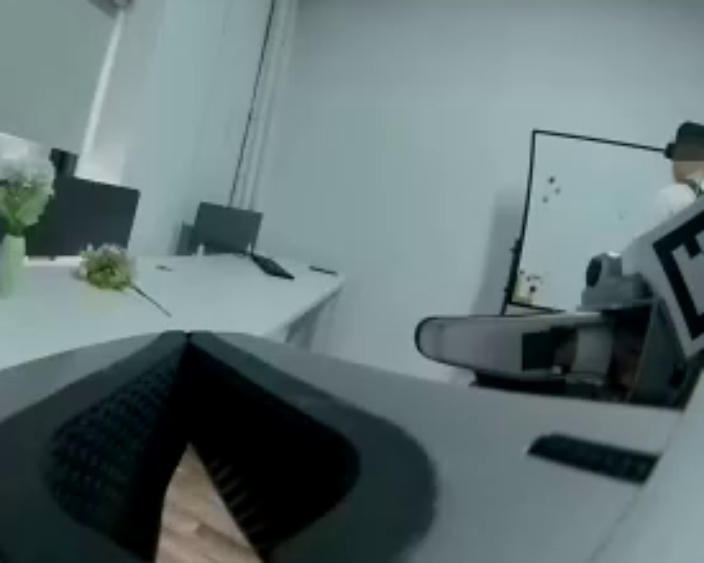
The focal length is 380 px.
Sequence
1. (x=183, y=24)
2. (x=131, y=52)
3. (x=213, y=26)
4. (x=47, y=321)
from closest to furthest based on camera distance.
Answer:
(x=47, y=321), (x=131, y=52), (x=183, y=24), (x=213, y=26)

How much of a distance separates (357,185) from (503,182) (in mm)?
897

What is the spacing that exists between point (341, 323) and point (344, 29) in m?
1.927

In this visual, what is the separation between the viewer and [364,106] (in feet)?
7.835

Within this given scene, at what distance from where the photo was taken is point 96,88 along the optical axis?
1.038m

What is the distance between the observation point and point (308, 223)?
8.187 feet

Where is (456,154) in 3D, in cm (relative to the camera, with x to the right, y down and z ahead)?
(67.5, -73.4, 244.3)

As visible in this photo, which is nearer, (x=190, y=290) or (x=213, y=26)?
(x=190, y=290)

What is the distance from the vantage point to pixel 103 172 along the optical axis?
43.47 inches

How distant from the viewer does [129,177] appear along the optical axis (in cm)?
115.0

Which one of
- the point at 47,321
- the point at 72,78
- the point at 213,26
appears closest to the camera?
the point at 47,321

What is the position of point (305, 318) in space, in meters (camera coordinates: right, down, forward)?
(-0.283, 0.239, 2.590)

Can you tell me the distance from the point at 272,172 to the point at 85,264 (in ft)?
5.781

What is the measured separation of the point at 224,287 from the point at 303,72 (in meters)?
1.757

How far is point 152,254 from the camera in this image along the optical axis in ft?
4.815

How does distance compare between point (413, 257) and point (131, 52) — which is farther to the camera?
point (413, 257)

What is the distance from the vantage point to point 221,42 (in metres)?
1.513

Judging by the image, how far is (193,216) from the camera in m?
1.732

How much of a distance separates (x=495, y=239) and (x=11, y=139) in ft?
8.382

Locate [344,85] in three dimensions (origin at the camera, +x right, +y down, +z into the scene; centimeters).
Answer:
(1.9, -123.4, 236.4)

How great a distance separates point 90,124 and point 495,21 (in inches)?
101.11

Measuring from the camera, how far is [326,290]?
5.837ft
